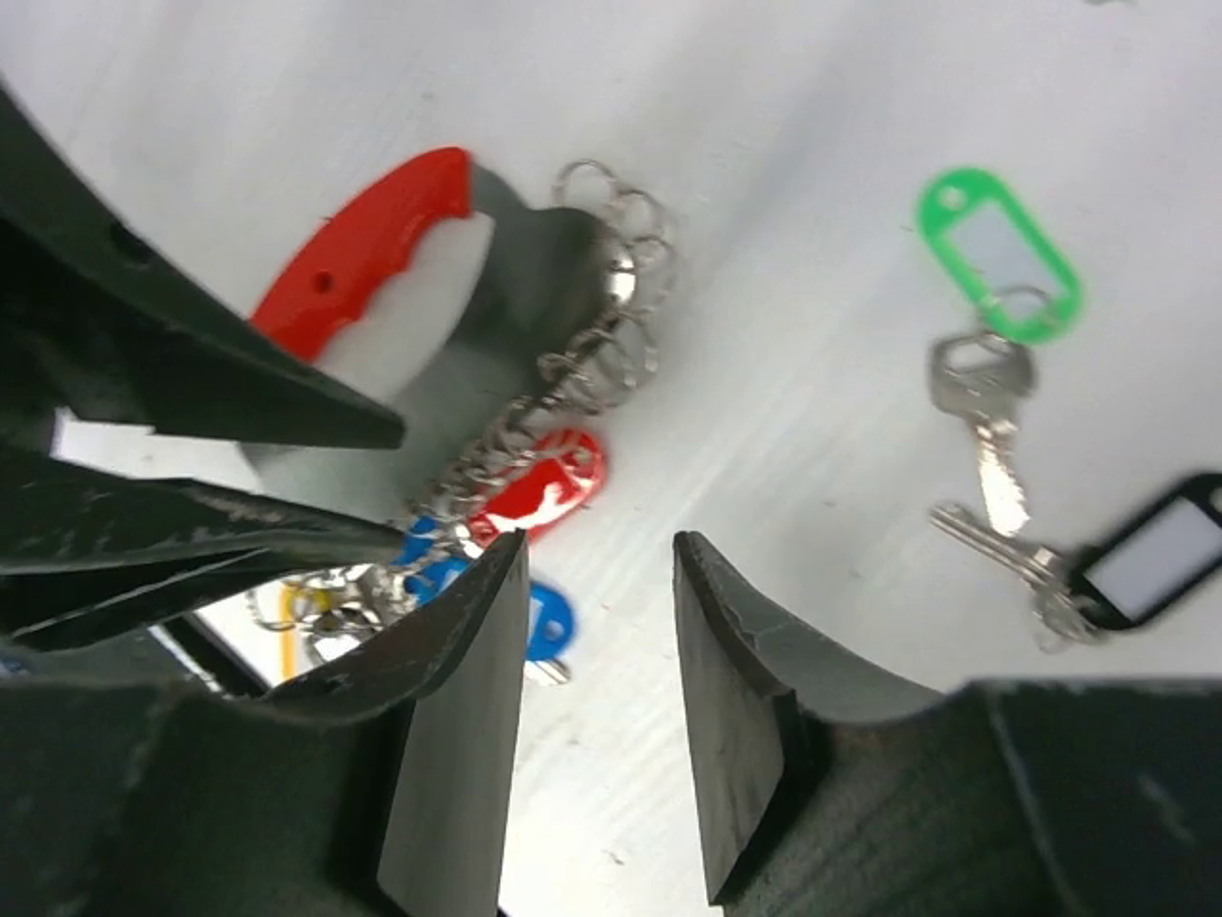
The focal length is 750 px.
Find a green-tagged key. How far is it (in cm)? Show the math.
Location: (982, 237)
Endpoints: (939, 176), (1058, 335)
Span in pixels = √((1058 - 939)² + (335 - 176)²) = 199 px
True span ≈ 5.0 cm
Depth = focal length × true span / span in pixels = 750 × 5.0 / 199 = 18.8 cm
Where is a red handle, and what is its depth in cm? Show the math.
Location: (363, 247)
Endpoints: (338, 214), (394, 274)
Span in pixels = √((394 - 338)² + (274 - 214)²) = 82 px
True span ≈ 2.5 cm
Depth = focal length × true span / span in pixels = 750 × 2.5 / 82 = 22.9 cm
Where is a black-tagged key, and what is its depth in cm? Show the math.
Location: (1165, 553)
Endpoints: (1133, 519), (1184, 592)
Span in pixels = √((1184 - 1133)² + (592 - 519)²) = 89 px
True span ≈ 2.1 cm
Depth = focal length × true span / span in pixels = 750 × 2.1 / 89 = 17.7 cm
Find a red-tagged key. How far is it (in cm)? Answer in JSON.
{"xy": [562, 482], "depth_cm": 21.9}
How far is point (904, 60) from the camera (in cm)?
18.7
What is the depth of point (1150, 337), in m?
0.18
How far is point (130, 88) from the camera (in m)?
0.25
